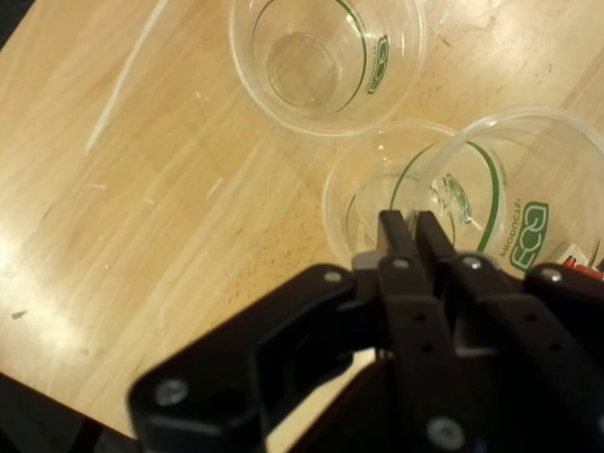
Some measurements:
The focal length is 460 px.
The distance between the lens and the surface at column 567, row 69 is 0.35 m.
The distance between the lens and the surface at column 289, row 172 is 0.34 m.
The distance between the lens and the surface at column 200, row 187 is 0.33 m.
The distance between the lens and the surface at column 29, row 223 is 0.32 m.
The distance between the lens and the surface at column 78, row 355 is 0.34 m.
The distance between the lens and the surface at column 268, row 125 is 0.33 m.
